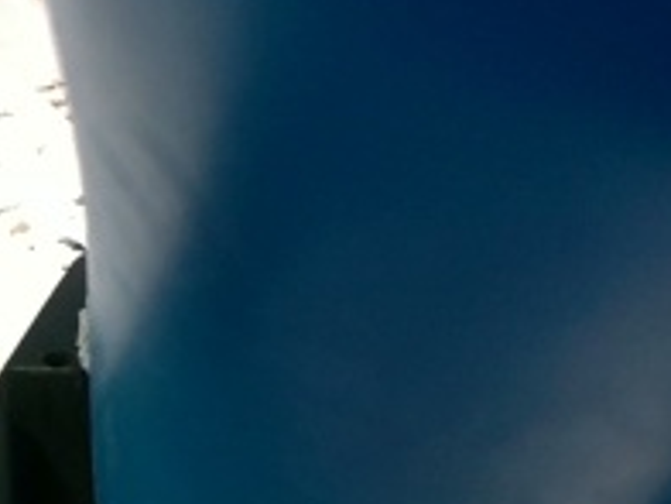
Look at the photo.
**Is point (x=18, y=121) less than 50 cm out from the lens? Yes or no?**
Yes.

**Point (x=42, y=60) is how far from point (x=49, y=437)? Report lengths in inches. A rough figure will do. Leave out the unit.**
9

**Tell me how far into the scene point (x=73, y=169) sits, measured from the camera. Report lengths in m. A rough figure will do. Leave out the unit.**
0.23

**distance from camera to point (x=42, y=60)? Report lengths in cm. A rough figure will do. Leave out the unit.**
28

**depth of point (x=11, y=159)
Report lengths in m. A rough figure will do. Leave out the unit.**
0.23

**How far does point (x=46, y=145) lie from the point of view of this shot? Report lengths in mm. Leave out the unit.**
240

